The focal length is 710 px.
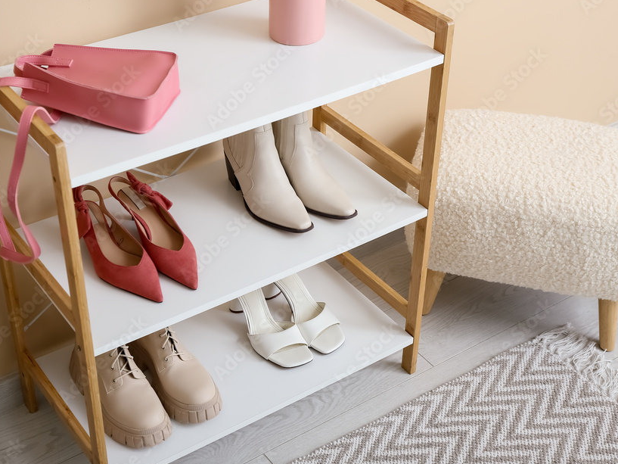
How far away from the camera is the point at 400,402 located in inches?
62.8

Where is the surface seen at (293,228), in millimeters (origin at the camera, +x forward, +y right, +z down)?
(1344, -30, -7)

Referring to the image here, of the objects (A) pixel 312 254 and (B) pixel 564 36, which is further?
(B) pixel 564 36

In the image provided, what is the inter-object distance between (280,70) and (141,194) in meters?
0.37

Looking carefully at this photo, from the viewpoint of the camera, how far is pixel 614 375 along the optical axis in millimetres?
1664

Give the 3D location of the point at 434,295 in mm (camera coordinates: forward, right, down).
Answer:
(1775, 311, 158)

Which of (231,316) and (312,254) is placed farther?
(231,316)

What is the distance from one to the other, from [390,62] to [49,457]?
3.38 ft

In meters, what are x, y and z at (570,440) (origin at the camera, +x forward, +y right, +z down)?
(1.51, 0.55, 0.44)

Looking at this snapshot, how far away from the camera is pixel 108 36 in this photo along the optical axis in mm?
1322

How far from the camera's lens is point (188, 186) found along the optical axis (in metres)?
1.46

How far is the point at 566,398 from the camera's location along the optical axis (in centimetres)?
160

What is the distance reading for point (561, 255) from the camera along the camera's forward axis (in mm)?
1593

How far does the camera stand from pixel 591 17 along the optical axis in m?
2.10

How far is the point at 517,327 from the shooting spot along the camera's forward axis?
1795 millimetres

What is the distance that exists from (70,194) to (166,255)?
296 millimetres

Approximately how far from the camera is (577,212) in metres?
1.55

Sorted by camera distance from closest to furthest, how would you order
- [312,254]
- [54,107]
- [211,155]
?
[54,107] < [312,254] < [211,155]

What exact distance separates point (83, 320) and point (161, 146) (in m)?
0.29

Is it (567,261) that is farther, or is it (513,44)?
(513,44)

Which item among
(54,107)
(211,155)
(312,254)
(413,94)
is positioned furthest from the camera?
(413,94)

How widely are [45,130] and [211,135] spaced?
0.23 m

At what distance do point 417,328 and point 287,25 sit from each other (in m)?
0.72
